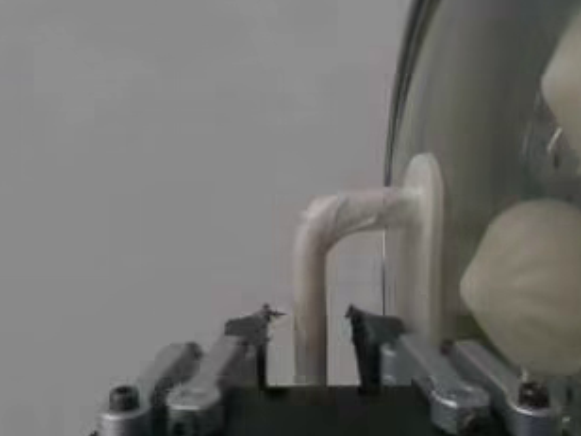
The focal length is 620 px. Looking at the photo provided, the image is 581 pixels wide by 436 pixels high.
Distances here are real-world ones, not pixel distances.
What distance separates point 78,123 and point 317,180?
0.193 m

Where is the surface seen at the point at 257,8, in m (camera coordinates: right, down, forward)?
(-0.026, -0.166, 0.484)

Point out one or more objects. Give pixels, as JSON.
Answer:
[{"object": "clear glass cover", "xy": [559, 189]}]

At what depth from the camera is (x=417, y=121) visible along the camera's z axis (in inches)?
11.67

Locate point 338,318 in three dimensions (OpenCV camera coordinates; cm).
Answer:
(3.9, 8.1, 51.2)

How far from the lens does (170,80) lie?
0.481 metres

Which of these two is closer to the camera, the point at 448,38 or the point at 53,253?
the point at 448,38

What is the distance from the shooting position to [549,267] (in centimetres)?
24.5

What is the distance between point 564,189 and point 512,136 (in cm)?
3.5

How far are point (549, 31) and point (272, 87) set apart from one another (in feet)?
0.883

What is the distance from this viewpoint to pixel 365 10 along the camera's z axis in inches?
19.37

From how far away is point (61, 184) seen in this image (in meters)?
0.477

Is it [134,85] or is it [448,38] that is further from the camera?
[134,85]

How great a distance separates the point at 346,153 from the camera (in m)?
0.497

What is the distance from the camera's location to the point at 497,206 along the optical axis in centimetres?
30.3

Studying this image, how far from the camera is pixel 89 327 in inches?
19.05

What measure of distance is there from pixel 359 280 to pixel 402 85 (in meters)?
0.247
